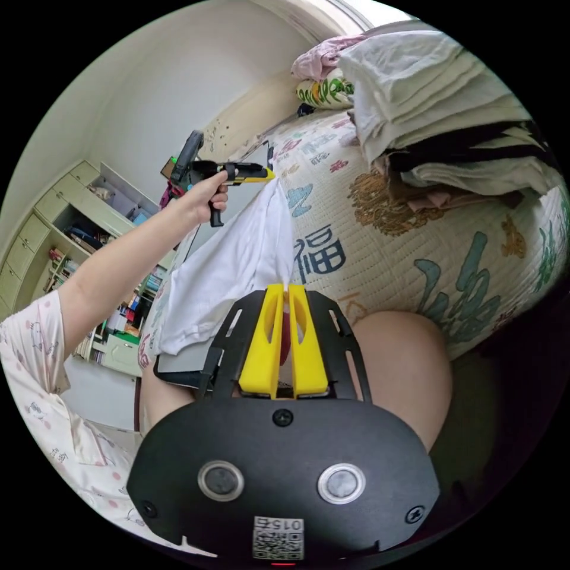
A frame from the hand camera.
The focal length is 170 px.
depth at the surface at (422,222): 178 millimeters.
closer one (the surface at (194,380), the surface at (243,203)): The surface at (194,380).
nearer item, the surface at (430,292) vs the surface at (243,139): The surface at (430,292).
the surface at (160,165) observed depth: 1843 millimeters.
estimated depth of the surface at (226,373): 62 millimeters.
Distance (the surface at (422,222), the surface at (243,203)): 539 millimeters.
